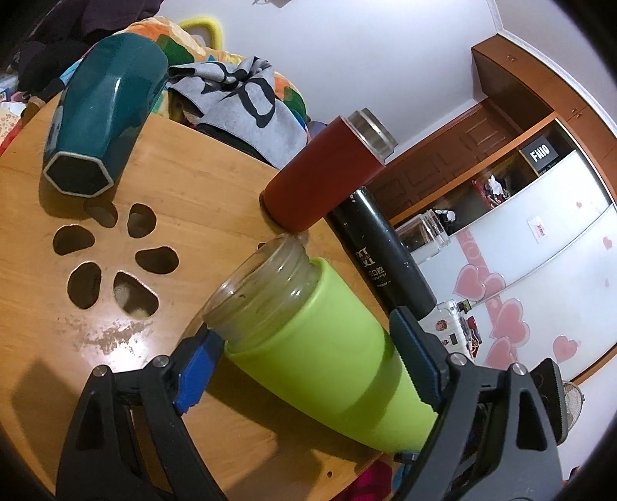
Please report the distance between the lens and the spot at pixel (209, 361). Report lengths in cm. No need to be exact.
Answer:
8 cm.
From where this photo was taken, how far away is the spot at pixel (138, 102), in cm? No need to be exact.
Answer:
8 cm.
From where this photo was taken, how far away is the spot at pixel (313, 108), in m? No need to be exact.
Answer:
1.71 m.
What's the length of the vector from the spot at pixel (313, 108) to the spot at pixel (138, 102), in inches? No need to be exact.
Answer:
77 in.
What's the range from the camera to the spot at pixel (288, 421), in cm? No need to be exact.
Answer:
12 cm.
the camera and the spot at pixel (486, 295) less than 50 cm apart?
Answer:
No.
